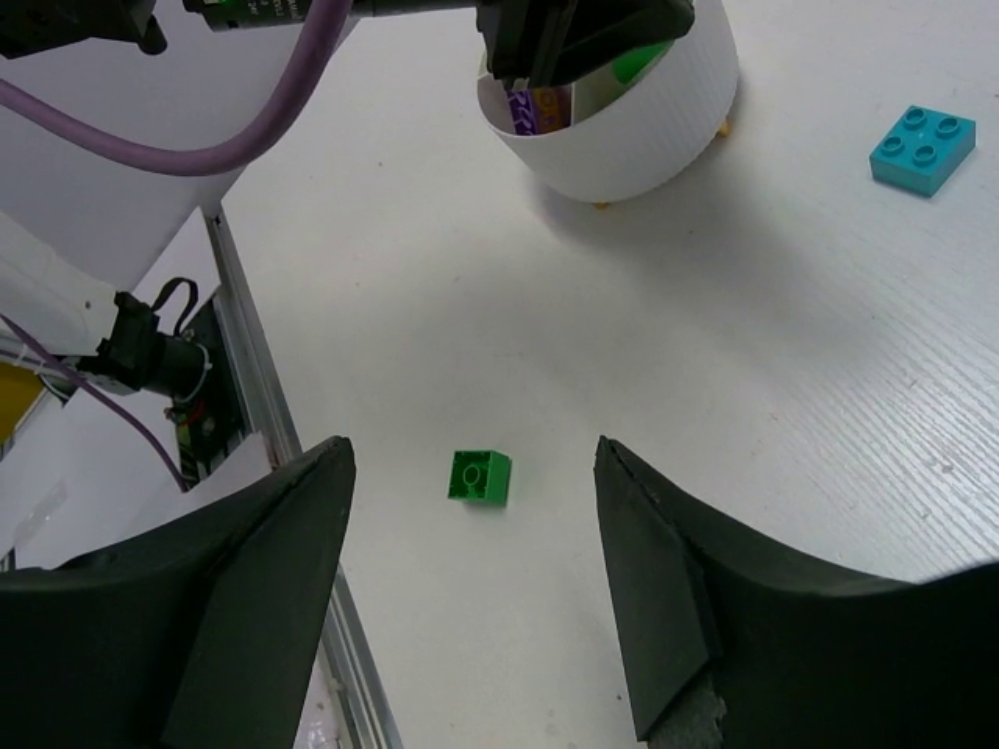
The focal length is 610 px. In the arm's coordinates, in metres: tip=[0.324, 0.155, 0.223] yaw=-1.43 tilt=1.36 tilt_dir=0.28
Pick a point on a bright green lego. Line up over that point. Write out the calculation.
Bright green lego: pixel (479, 475)
Where the gripper would land: (718, 563)
Gap right in the image ≈ -0.134 m
Gap up in the image ≈ 0.063 m
Image right, in the arm's axes = (cos(yaw), sin(yaw)) = (cos(-1.43), sin(-1.43)) = (0.140, -0.990)
Image up, in the arm's axes = (-sin(yaw), cos(yaw)) = (0.990, 0.140)
Move = gap right × image right + gap up × image up = -0.134 × (0.140, -0.990) + 0.063 × (0.990, 0.140) = (0.044, 0.141) m
New position = tip + move = (0.324, 0.155) + (0.044, 0.141) = (0.368, 0.296) m
Length of the move = √(0.044² + 0.141²) = 0.148 m
Lined up to begin with (within 0.02 m)? 0.148 ≥ 0.02, so no
